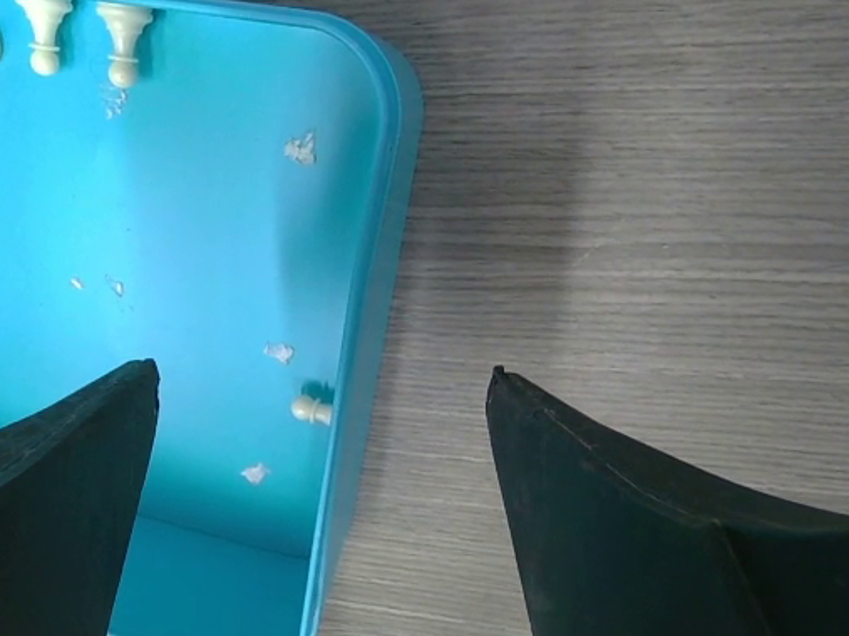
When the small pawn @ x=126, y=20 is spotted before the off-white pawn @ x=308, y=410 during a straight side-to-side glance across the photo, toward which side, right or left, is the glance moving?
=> Right.
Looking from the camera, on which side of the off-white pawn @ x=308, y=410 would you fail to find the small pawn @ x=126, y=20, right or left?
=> Right.
